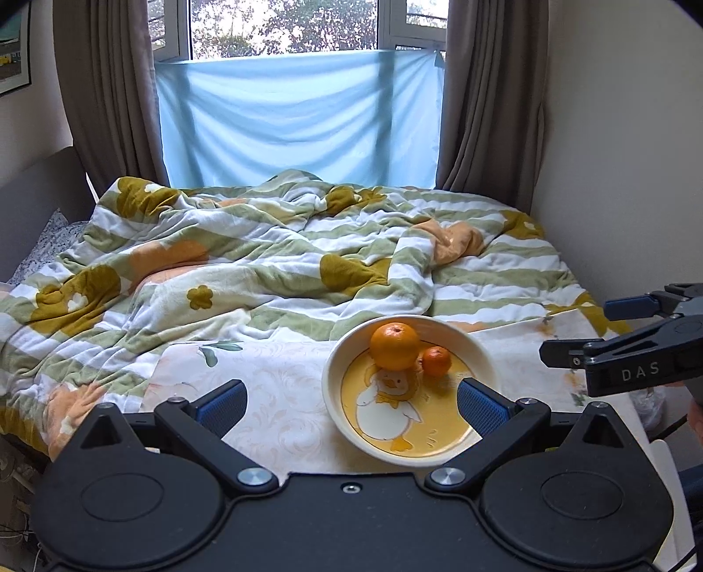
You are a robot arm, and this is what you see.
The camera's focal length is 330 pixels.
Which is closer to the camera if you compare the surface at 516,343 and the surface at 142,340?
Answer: surface at 516,343
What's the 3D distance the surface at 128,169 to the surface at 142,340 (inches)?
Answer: 38.4
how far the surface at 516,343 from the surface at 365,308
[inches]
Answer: 12.1
